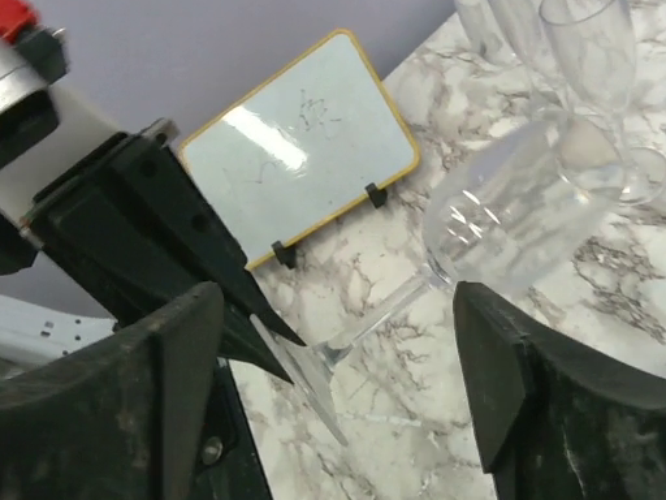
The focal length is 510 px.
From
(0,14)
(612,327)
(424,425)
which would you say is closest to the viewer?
(0,14)

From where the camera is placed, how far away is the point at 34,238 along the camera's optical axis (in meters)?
0.215

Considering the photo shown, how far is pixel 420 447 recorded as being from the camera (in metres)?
0.466

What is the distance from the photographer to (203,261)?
233 millimetres

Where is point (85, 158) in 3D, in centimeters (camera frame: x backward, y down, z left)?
(-22.6, -4.0, 10.8)

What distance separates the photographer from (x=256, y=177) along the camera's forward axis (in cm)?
69.1

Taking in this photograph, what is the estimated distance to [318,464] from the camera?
1.710 feet

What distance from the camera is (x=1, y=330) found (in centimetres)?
50.9

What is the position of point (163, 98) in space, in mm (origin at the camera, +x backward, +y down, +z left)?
(-725, -214, 239)

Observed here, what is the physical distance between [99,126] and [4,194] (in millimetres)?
46

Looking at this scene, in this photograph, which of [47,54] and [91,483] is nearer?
[91,483]

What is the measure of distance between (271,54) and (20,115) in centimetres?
60.4

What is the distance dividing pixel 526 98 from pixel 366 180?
21.6cm

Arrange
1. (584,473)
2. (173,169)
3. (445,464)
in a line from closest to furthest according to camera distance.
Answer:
(584,473) → (173,169) → (445,464)

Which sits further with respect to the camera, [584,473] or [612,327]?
[612,327]

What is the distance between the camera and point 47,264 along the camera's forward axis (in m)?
0.804

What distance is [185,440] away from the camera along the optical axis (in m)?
0.120

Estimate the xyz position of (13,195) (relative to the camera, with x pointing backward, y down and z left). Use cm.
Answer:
(-21.5, -2.2, 13.1)

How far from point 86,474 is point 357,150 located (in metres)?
0.586

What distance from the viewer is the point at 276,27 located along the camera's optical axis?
0.723 meters

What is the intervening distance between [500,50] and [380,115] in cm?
18.3

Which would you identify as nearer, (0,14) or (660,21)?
(0,14)

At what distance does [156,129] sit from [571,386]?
21.7 cm
